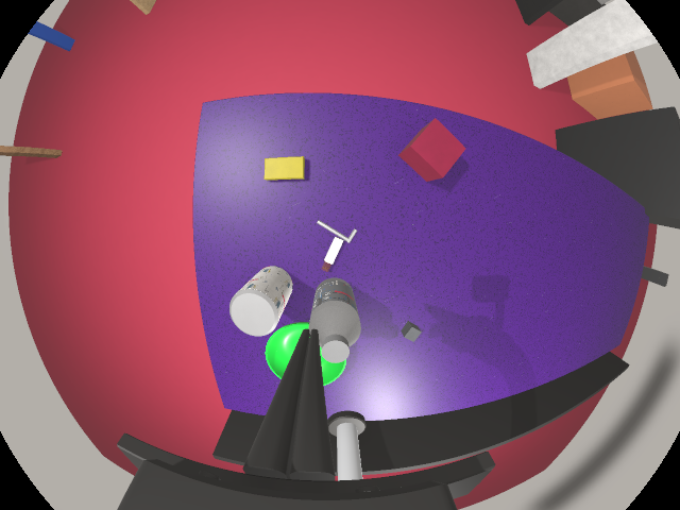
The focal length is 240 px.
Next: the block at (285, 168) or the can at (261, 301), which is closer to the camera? The can
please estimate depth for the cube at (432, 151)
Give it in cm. 29.5 cm
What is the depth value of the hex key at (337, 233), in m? 0.374 m
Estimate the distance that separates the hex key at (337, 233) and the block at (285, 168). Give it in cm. 13.0 cm
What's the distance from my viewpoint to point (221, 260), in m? 0.383 m
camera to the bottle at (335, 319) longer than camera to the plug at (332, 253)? Nope
